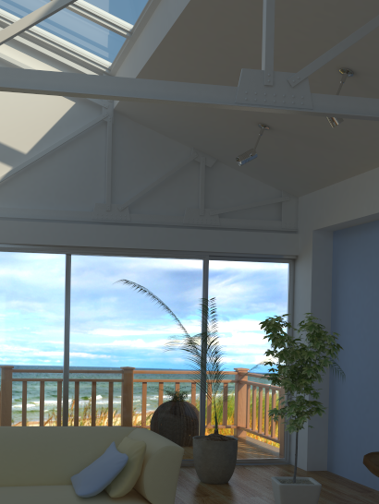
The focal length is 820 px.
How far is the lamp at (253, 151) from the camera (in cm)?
641.2
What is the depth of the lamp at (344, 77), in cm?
504.5
